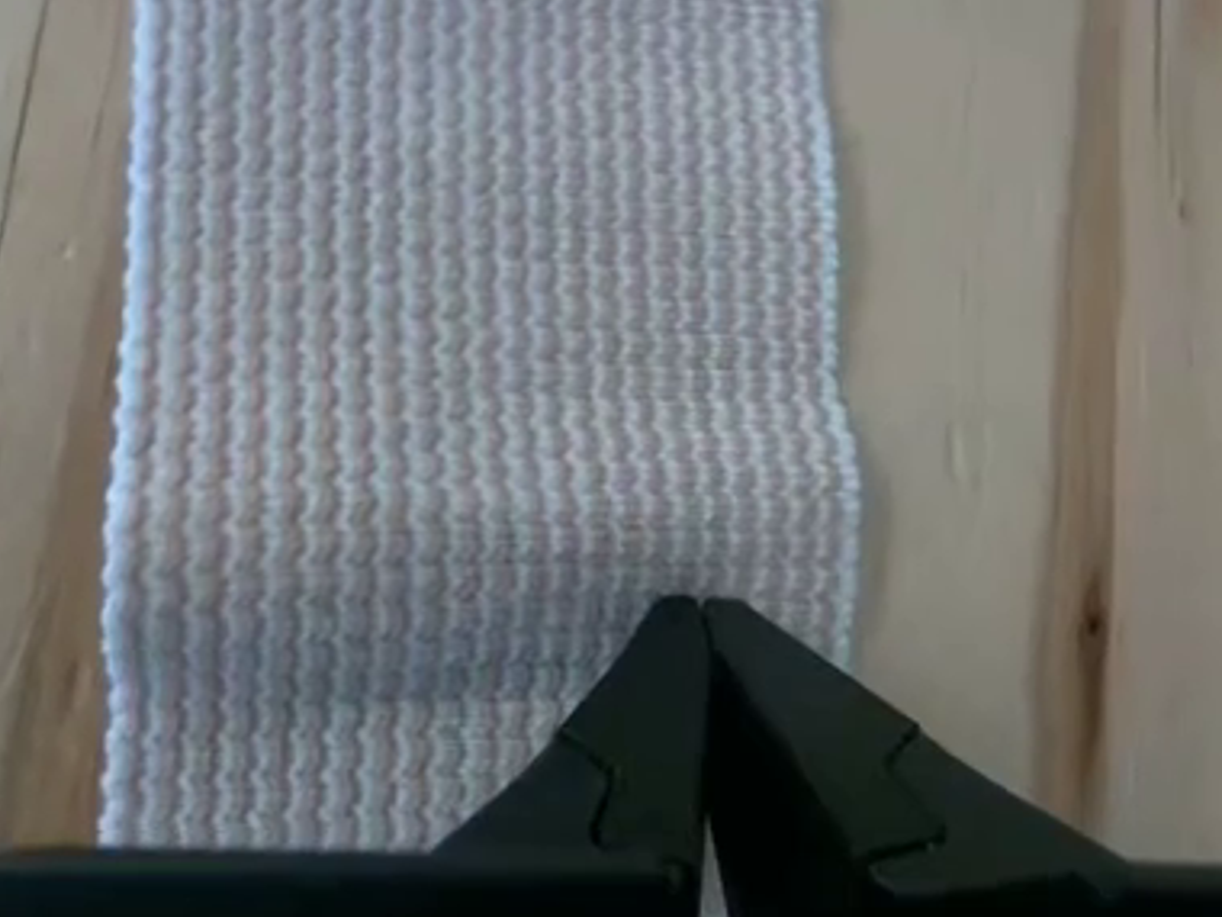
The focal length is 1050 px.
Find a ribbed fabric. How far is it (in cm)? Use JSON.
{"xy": [480, 429], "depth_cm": 10.5}
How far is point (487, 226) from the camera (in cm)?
11.0
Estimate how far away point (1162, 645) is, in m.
0.123
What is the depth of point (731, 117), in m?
0.117
